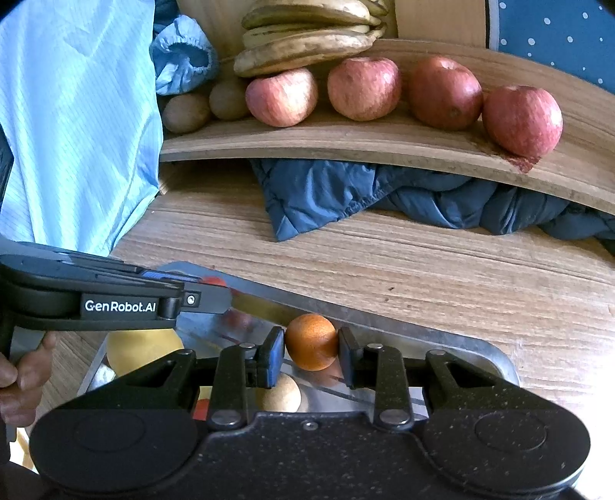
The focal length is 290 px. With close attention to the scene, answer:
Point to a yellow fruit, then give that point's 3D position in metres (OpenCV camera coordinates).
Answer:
(144,348), at (-0.103, 0.051, 0.151)

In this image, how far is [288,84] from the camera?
0.679ft

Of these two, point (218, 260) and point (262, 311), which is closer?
point (262, 311)

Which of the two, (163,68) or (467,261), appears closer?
(467,261)

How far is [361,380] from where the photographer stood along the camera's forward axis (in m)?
0.098

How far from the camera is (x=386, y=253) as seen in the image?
22.4 cm

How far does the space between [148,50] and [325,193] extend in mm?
271

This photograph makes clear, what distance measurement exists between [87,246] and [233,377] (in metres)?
0.291

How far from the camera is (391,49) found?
0.206m

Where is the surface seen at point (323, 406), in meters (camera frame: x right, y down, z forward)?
(0.007, 0.086, 0.161)

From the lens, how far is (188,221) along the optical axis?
0.972 ft

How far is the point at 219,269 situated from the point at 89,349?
16.1 cm

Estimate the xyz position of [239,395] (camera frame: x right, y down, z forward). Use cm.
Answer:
(-1.8, 3.2, 6.5)

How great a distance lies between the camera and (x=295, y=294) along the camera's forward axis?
0.649 feet

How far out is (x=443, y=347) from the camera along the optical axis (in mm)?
156

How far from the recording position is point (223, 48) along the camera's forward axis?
26.4cm

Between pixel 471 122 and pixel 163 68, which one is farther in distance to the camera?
pixel 163 68

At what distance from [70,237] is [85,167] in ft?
0.267
